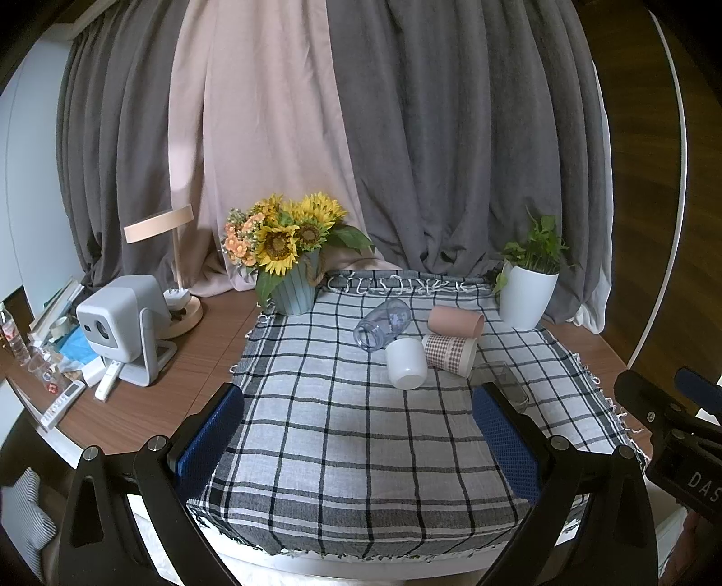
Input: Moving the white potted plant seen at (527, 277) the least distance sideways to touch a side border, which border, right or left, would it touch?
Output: right
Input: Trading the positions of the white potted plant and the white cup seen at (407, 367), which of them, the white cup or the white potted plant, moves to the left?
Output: the white potted plant
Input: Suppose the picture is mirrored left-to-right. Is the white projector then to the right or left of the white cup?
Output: right
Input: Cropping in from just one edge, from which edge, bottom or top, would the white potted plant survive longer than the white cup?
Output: bottom
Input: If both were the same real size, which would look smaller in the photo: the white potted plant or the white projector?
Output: the white potted plant
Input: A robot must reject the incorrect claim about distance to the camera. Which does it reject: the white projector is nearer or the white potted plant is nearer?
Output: the white potted plant is nearer
